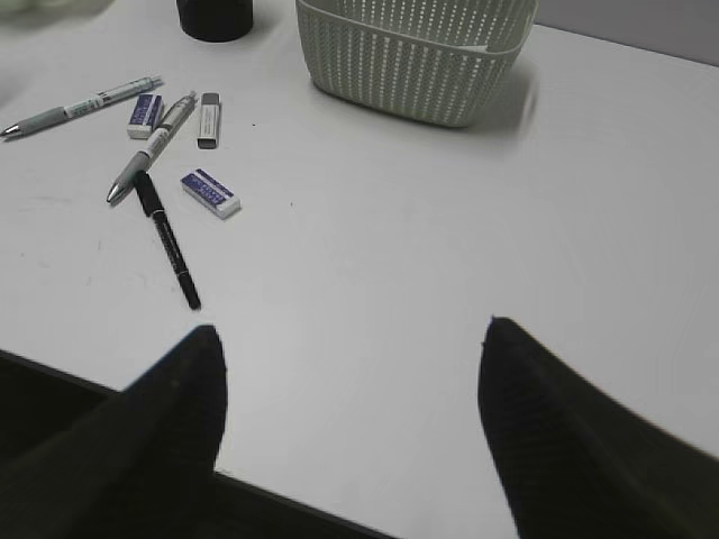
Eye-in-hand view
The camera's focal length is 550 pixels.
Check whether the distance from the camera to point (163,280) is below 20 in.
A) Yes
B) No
A
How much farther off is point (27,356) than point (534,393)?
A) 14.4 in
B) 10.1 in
B
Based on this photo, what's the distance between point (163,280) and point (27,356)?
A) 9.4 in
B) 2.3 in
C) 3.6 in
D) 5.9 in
C
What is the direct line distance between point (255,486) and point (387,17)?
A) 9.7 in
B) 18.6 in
B
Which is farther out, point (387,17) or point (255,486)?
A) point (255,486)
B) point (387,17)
B
